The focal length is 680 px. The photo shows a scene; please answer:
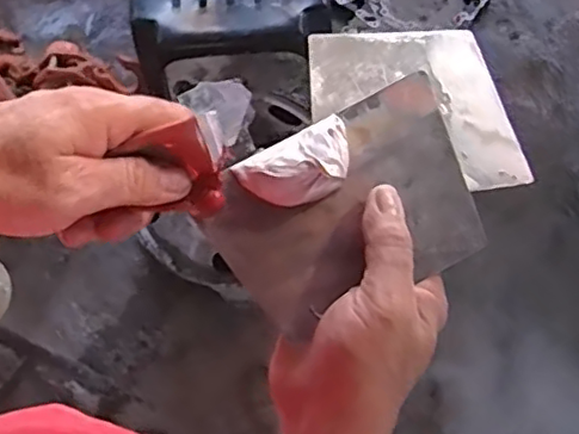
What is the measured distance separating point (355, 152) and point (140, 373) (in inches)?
47.21

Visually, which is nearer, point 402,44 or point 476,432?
point 402,44

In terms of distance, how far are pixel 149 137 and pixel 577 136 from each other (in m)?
1.640

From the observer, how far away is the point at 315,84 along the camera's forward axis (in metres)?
0.374

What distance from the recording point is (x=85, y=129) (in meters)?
0.312

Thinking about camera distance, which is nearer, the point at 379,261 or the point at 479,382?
the point at 379,261

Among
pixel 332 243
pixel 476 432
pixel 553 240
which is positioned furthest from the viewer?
pixel 553 240

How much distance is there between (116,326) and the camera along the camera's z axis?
1481 millimetres

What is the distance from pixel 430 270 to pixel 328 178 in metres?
0.071

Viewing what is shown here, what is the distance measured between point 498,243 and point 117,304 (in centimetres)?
89.7

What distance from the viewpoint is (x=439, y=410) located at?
144.4cm

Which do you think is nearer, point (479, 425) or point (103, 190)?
point (103, 190)

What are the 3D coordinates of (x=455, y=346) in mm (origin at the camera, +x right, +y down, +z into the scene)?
(371, 289, 1522)

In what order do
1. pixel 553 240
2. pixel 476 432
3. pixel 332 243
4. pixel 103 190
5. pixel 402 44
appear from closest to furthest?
pixel 103 190, pixel 332 243, pixel 402 44, pixel 476 432, pixel 553 240

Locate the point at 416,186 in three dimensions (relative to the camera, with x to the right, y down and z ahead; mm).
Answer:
(66, -16, 358)

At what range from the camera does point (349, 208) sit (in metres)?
0.355

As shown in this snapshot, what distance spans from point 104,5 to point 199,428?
117.6 cm

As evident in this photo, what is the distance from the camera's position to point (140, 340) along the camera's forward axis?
4.837 feet

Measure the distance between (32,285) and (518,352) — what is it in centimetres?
112.0

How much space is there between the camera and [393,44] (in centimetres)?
39.8

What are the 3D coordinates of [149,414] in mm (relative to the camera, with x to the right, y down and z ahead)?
(-285, 403, 1395)

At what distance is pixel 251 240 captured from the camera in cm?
35.1

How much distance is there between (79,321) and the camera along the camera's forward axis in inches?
56.55
